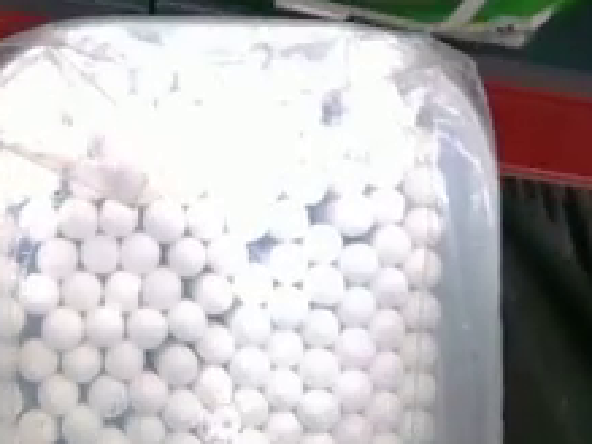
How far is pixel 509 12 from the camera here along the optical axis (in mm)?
346

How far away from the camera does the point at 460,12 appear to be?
1.114ft

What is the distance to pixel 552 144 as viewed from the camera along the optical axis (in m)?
0.393

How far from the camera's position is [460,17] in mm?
343
